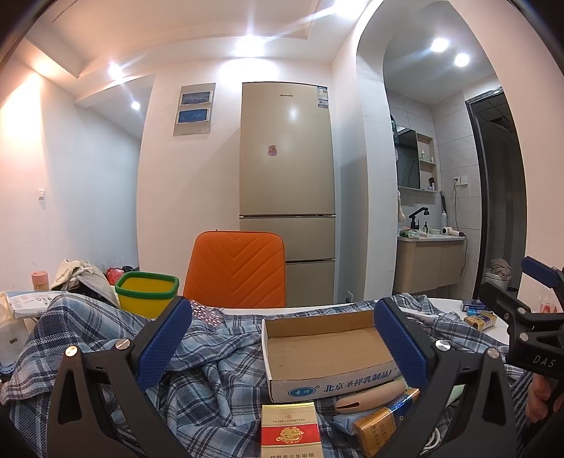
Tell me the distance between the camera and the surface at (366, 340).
350 millimeters.
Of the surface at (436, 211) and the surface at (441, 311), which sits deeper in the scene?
The surface at (436, 211).
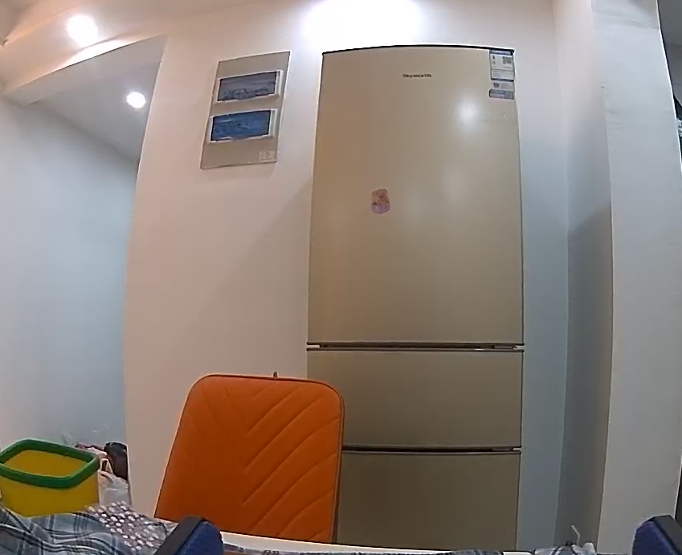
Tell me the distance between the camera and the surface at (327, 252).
1220 millimeters.
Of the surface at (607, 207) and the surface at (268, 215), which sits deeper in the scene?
The surface at (268, 215).
